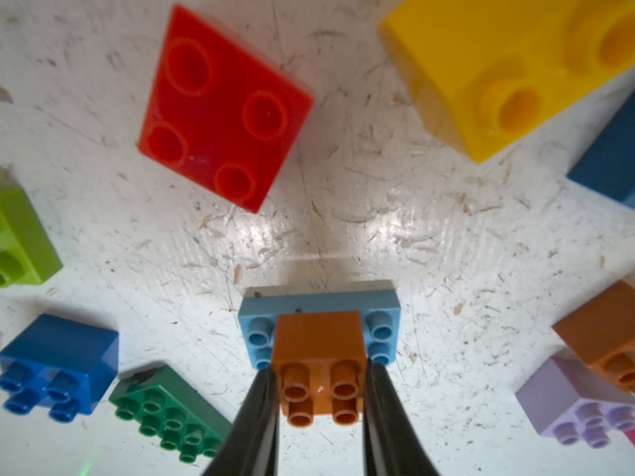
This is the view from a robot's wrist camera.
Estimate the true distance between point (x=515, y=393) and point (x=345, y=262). 12.8 cm
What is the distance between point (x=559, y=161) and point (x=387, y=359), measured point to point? 9.1 cm
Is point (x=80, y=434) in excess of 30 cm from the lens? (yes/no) no
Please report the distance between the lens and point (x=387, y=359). 11.3 cm
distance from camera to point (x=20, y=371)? 10.4 cm
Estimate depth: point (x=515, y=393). 14.8 cm
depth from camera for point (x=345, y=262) 10.5 cm
